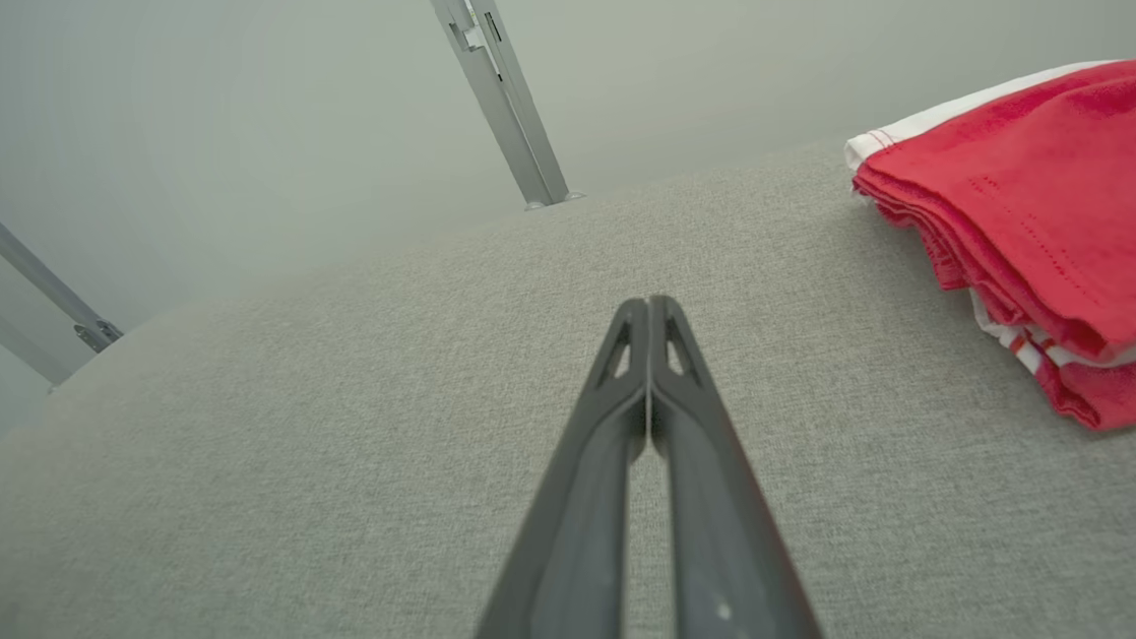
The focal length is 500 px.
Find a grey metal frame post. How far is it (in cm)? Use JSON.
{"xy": [505, 99], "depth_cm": 68.8}
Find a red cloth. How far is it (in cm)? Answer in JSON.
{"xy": [1088, 193], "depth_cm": 17.5}
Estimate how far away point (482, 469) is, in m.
0.224
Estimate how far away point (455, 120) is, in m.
0.711
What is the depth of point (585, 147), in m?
0.723
